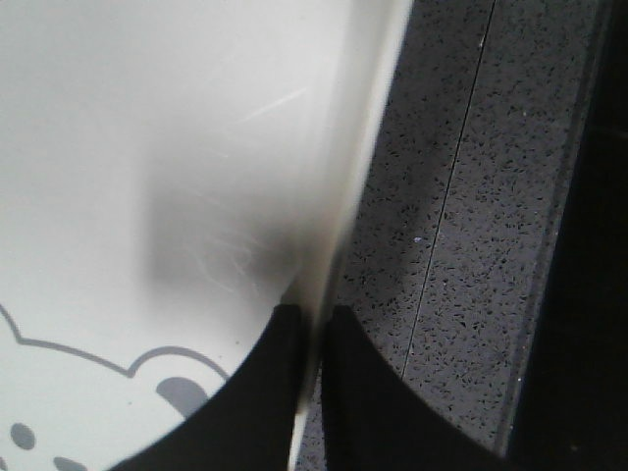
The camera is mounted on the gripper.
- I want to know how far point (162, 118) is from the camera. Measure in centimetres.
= 14.0
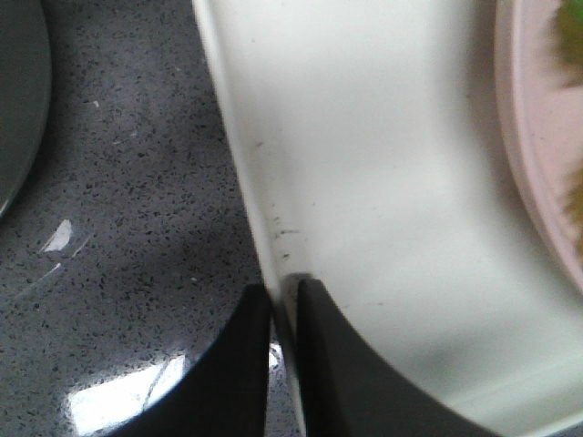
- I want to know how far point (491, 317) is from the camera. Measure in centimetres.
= 14.1
